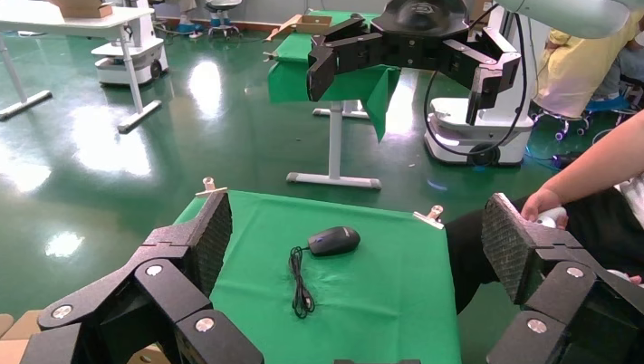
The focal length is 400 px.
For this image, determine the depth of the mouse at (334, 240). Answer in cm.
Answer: About 77.1 cm.
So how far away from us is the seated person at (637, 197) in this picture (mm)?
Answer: About 680 mm.
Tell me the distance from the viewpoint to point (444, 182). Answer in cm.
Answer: About 232.0 cm.
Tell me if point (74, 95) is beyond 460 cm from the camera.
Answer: No.
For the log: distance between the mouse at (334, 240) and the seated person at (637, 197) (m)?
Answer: About 0.552 m.
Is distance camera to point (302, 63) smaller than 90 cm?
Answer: No.
